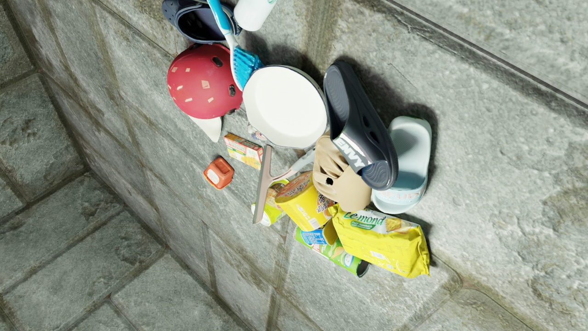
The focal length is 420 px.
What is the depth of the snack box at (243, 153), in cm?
129.1
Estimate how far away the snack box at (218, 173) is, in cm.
147.0
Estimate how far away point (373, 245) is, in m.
0.97
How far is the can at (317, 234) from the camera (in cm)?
112.9
